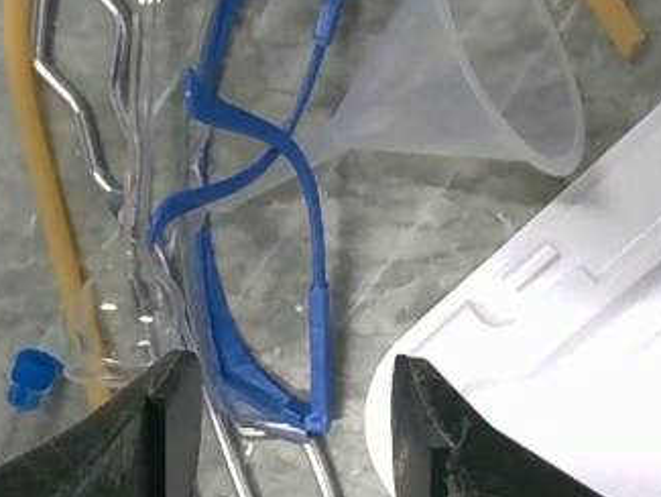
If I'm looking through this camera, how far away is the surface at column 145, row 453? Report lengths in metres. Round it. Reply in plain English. Relative to the camera, the surface at column 145, row 453 sits at a depth of 0.11m.
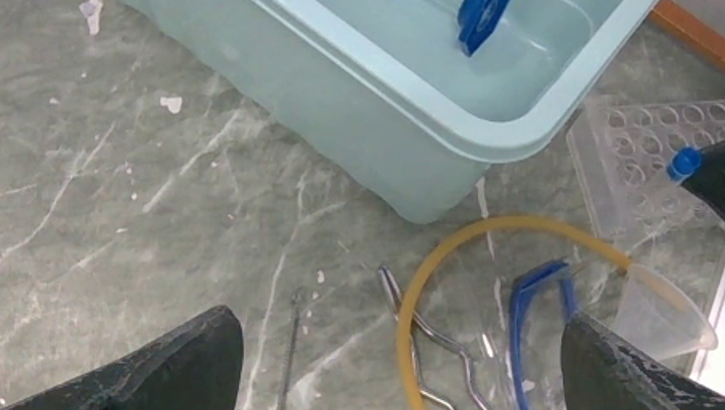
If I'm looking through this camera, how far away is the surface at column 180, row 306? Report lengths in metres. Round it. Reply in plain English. Relative to the camera, the surface at column 180, row 306 sits at a depth of 0.37m.
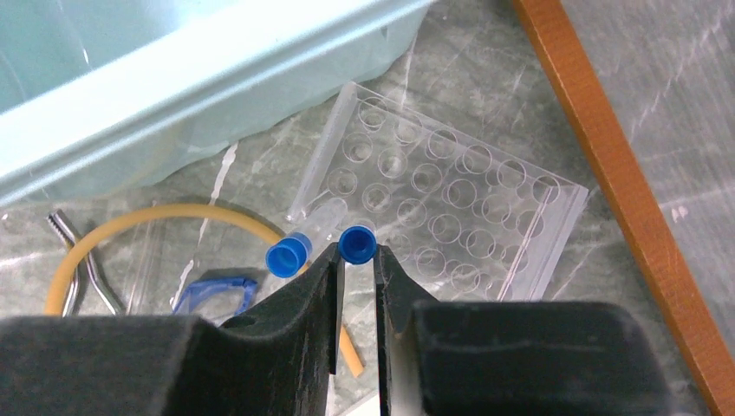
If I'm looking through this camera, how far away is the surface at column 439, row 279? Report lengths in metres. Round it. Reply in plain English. Relative to the camera, the surface at column 439, row 279 sits at a depth of 0.22m.
